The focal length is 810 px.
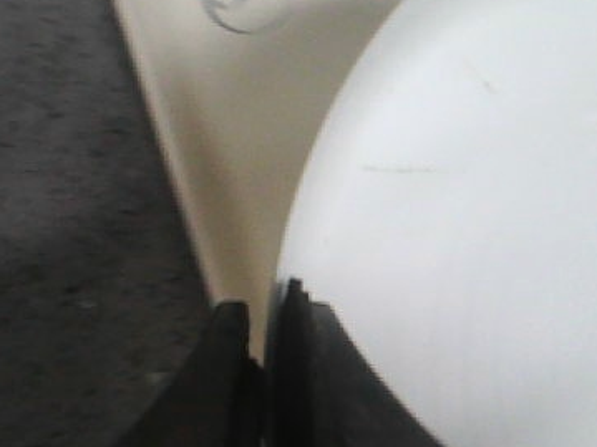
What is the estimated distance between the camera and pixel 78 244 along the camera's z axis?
21.7cm

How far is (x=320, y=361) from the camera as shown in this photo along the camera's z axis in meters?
0.10

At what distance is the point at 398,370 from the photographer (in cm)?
16.0

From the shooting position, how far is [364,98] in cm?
15.1

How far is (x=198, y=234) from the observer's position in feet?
0.72

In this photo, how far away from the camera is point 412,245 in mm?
159

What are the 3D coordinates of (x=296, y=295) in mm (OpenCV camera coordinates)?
(0, 11, 125)

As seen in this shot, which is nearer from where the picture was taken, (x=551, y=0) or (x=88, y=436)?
(x=551, y=0)

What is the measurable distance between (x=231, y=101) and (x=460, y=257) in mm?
98

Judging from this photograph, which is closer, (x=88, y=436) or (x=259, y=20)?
(x=88, y=436)

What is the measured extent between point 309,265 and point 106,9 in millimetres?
121

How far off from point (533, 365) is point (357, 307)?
43 millimetres

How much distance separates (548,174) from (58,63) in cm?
13.4

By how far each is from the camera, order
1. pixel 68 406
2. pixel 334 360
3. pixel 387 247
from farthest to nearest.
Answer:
pixel 68 406 → pixel 387 247 → pixel 334 360

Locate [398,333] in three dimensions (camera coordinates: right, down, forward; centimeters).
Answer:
(1.9, 2.1, 16.0)

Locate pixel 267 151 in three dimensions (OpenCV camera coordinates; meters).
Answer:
(-0.009, -0.021, 0.236)

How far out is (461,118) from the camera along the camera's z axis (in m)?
0.16

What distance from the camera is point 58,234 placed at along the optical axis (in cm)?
21.5

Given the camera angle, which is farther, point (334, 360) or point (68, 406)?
point (68, 406)

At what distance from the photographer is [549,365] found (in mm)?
174

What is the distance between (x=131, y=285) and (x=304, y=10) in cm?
9.9

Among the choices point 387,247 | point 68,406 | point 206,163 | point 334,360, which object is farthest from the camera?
point 206,163

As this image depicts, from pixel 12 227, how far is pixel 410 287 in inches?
4.34
